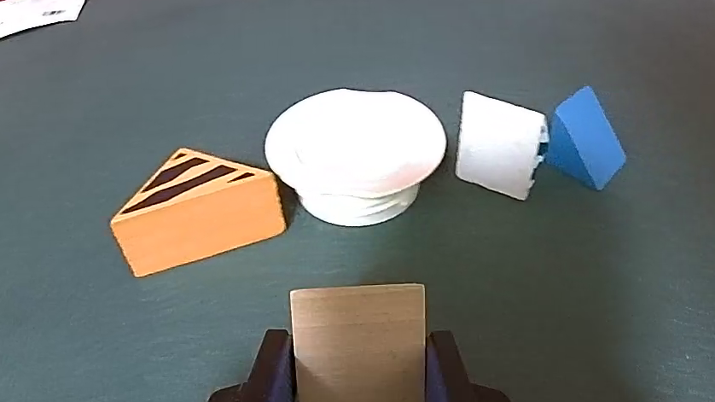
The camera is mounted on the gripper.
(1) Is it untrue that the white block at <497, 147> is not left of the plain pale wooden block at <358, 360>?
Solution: no
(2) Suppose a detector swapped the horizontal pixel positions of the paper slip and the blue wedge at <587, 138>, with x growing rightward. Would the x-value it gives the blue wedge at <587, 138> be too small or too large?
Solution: too small
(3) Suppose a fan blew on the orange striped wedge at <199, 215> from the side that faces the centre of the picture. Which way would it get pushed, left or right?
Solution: left
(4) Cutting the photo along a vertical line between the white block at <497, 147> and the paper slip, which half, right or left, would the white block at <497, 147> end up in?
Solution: right
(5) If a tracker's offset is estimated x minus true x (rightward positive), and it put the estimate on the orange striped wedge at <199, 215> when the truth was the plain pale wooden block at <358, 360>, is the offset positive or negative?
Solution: negative
